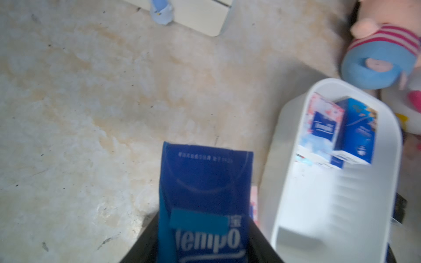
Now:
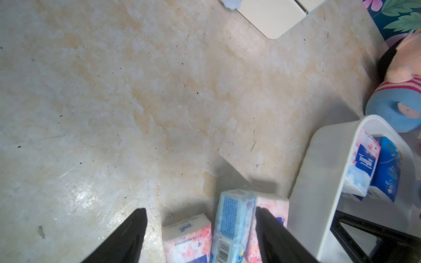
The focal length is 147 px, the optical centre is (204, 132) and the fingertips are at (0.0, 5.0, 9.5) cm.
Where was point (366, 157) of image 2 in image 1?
[324, 123]
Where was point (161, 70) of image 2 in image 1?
[115, 96]
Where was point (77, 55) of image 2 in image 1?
[45, 104]
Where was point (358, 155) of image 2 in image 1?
[314, 123]
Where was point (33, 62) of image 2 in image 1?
[14, 119]
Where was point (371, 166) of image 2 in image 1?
[332, 130]
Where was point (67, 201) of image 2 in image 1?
[60, 220]
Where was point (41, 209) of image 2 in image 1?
[42, 229]
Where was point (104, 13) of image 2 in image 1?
[59, 64]
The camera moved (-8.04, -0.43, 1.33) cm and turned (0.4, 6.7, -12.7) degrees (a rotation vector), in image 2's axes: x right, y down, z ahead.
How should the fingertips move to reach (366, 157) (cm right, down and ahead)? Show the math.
In image 1: (324, 123)
Lens distortion: small
Corrected for the turn = (324, 123) rotated by (-0.4, -6.7, 12.7) degrees = (297, 147)
Disparity in x = 297 - 366 = -69 px
Pixels from centre = 297 - 204 = 93 px
Depth = (focal length * move right - pixels from centre * move ahead) / disparity = (147 * (-8.04) - 93 * 1.33) / (-69) = (-1181.88 - 123.69) / (-69) = -1305.57 / (-69) = 18.9 cm
Right of the camera: about 20.9 cm
Down from the camera: about 3.0 cm
Offset = (right, down, depth) - fingertips = (20.9, 3.0, 18.9) - (0.0, 5.0, 9.5) = (20.9, -2.0, 9.4) cm
Between the fingers? no
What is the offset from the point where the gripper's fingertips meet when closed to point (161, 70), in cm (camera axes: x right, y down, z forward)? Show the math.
In image 1: (115, 96)
Lens distortion: small
Corrected for the turn = (115, 96) rotated by (-0.4, -6.7, 12.7) degrees = (101, 72)
Disparity in x = 101 - 161 = -60 px
Pixels from centre = 101 - 204 = -103 px
Depth = (focal length * move right - pixels from centre * move ahead) / disparity = (147 * (-8.04) - (-103) * 1.33) / (-60) = (-1181.88 - (-136.99)) / (-60) = -1044.89 / (-60) = 17.4 cm
Right of the camera: about -5.0 cm
Down from the camera: about -6.8 cm
Offset = (right, down, depth) - fingertips = (-5.0, -6.8, 17.4) - (0.0, 5.0, 9.5) = (-5.0, -11.8, 7.9) cm
Between the fingers? no
